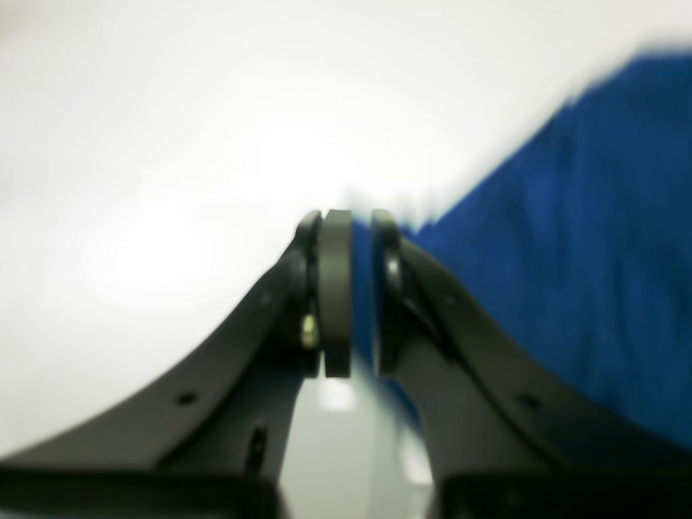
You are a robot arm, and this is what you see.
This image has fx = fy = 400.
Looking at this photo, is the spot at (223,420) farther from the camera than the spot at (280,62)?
no

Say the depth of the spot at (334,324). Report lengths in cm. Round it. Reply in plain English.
Seen from the camera, the spot at (334,324) lies at a depth of 10 centimeters.

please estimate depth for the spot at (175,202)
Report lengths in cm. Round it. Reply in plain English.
The spot at (175,202) is at a depth of 18 centimeters.

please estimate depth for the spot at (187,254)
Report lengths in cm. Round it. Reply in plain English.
The distance between the lens and the spot at (187,254) is 18 centimeters.

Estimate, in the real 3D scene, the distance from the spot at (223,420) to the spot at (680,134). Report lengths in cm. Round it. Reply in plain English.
The distance separating the spot at (223,420) and the spot at (680,134) is roughly 23 centimeters.

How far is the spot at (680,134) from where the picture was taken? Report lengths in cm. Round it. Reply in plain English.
The distance between the lens and the spot at (680,134) is 17 centimeters.

